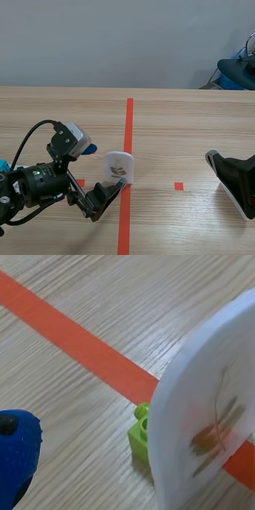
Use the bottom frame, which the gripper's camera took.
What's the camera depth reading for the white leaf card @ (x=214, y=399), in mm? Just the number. 130
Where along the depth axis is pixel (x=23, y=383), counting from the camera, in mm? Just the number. 224
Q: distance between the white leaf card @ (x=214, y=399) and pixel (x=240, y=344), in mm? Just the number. 21
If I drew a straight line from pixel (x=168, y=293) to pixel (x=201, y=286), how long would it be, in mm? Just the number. 22
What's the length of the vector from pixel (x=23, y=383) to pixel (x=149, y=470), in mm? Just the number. 88
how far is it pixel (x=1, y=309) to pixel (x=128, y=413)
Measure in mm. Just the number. 116
